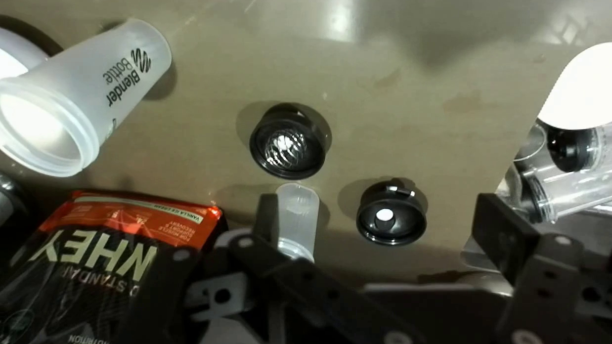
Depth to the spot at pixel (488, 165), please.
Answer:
roughly 470 mm
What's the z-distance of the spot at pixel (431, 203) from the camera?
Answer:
roughly 533 mm
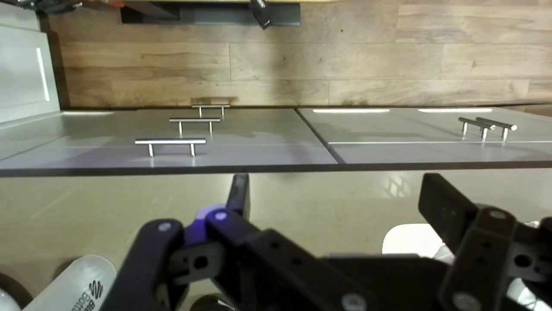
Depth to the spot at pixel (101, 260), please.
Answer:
roughly 496 mm
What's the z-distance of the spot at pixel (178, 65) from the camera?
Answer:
roughly 1349 mm
